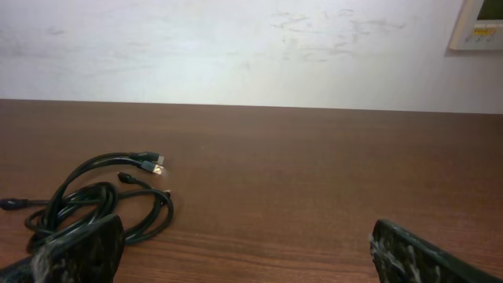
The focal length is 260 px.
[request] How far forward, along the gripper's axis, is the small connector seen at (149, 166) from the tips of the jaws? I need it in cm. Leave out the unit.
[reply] 26.7
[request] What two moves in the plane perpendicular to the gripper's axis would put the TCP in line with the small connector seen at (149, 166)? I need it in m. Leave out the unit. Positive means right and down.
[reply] (-0.155, 0.127)
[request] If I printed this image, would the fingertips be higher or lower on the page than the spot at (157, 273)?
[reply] higher
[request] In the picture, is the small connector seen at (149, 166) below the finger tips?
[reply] no
